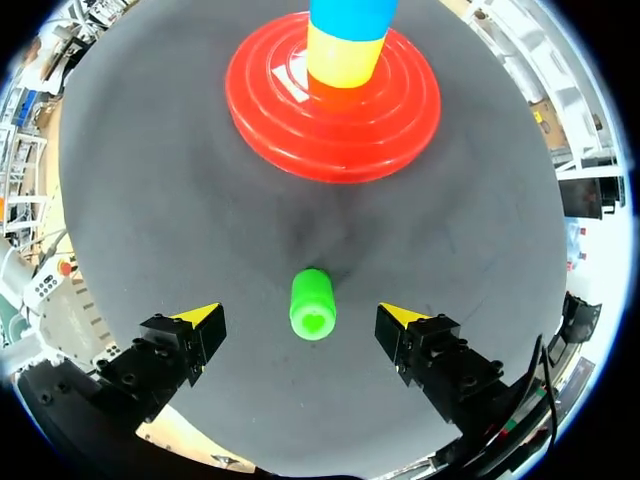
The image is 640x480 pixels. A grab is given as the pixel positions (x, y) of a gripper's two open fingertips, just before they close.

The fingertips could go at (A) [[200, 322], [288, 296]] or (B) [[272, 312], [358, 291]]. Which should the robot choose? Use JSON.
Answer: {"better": "B", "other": "finger_hits_object"}

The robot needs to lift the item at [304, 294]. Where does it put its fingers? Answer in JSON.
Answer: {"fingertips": [[276, 296], [350, 294]]}

